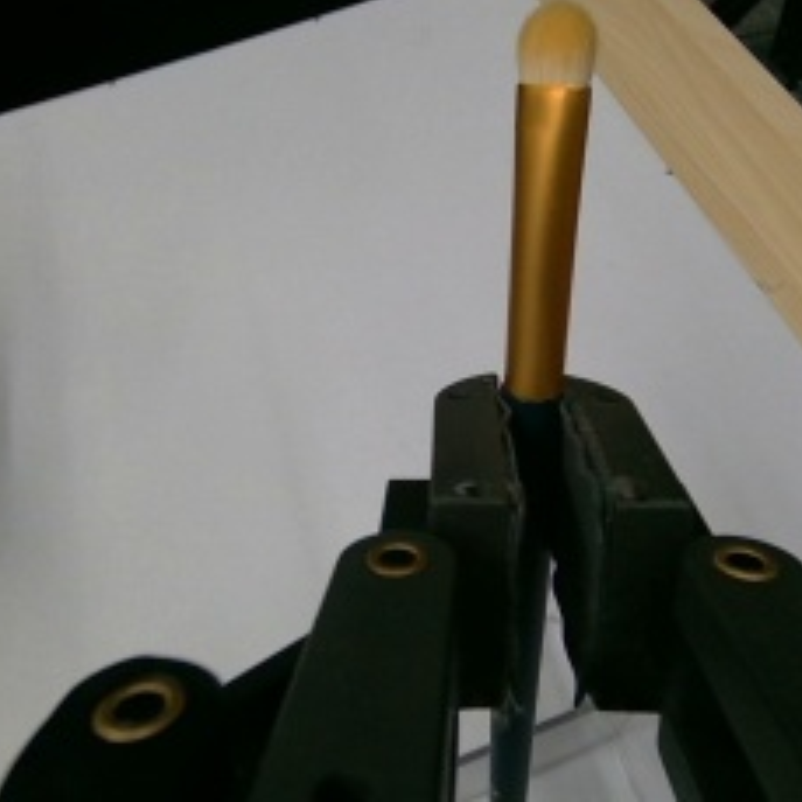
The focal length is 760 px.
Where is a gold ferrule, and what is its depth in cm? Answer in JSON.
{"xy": [551, 113], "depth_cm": 8.0}
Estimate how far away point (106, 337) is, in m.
0.340
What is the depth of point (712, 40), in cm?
44.3
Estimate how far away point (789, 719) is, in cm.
5.3
